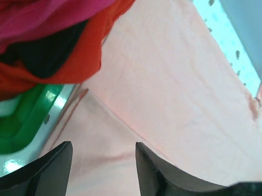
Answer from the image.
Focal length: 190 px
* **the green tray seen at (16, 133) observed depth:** 4.9 in.
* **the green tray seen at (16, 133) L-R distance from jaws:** Left by 2.3 in.
